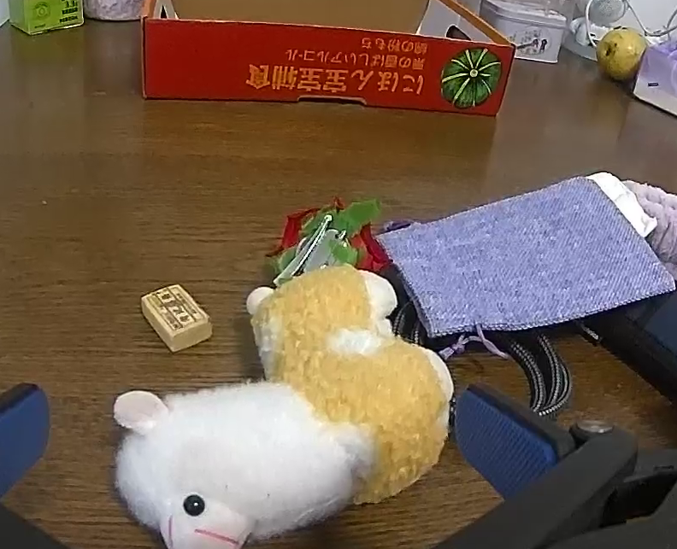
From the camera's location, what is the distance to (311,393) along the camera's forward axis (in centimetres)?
20.7

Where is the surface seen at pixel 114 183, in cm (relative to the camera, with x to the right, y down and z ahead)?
(-14.4, -5.9, 39.3)

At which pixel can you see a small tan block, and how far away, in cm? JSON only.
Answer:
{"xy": [175, 318], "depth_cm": 28.4}

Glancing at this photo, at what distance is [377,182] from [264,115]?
0.13 meters

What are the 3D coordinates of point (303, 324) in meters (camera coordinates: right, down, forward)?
(-0.013, 0.019, 0.239)

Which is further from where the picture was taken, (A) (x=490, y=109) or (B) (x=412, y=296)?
(A) (x=490, y=109)

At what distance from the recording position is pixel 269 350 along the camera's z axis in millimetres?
242

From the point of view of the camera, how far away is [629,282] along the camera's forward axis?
30.3 centimetres

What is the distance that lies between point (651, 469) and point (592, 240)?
0.26 m

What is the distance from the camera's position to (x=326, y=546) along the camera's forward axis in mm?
218

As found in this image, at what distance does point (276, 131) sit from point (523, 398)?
0.951 feet

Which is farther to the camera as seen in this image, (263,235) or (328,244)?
(263,235)

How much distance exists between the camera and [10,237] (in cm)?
33.2

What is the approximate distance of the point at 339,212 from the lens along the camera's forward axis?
12.32 inches

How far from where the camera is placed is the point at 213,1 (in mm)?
668

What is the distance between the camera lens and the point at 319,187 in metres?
0.42

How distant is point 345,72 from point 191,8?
0.26 metres

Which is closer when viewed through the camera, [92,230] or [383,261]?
[383,261]
